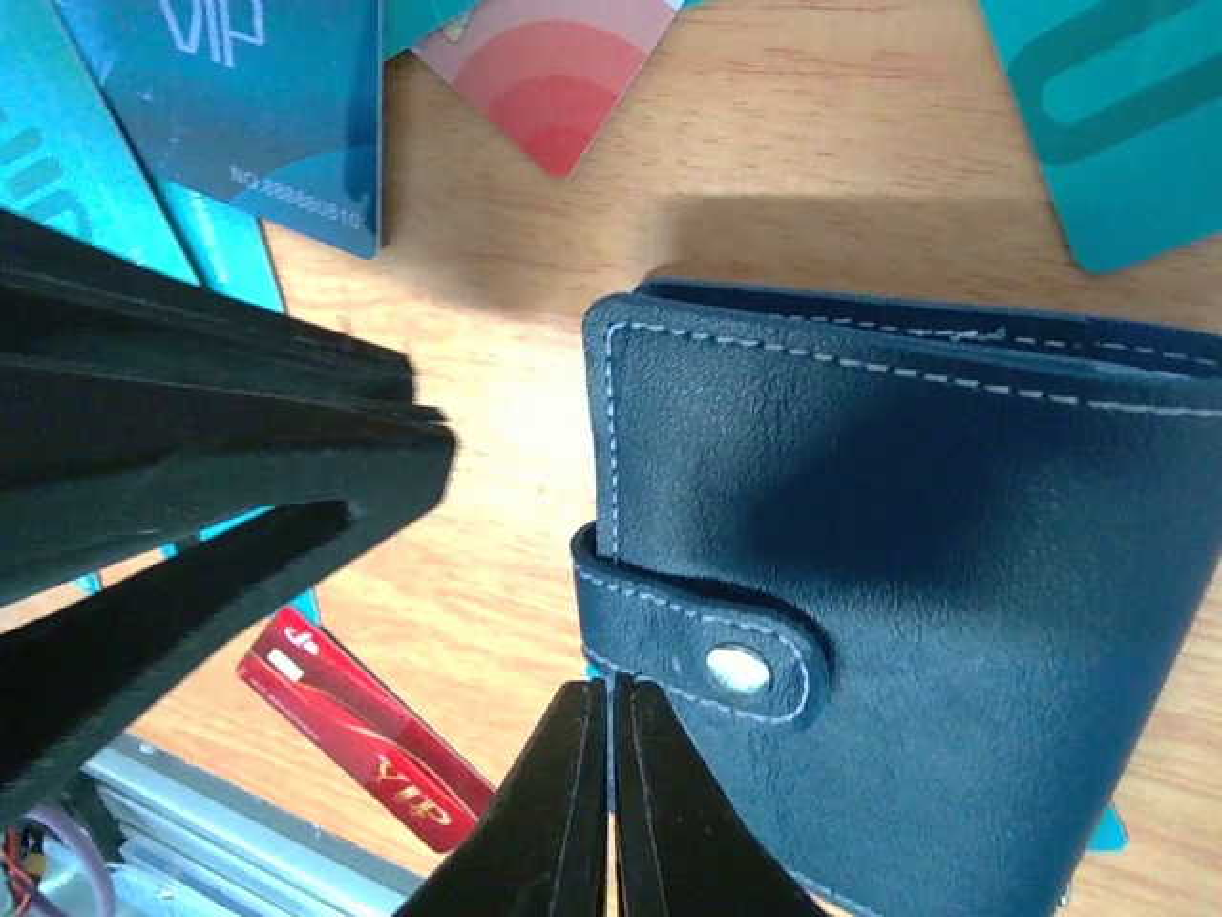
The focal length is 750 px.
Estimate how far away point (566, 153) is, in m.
0.103
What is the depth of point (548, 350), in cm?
12.2
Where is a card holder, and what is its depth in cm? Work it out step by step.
Position in the image: (902, 539)
Opposite edges: (577, 582), (1184, 632)
Apparent size = sqrt((1184 - 577)^2 + (632 - 582)^2) = 609 px
Actual size ≈ 7.7 cm
Distance from the camera = focal length * actual size / apparent size = 750 * 7.7 / 609 = 9.5 cm
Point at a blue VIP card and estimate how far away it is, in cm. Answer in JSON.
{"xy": [1114, 77], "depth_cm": 7.5}
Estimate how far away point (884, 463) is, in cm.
8.6
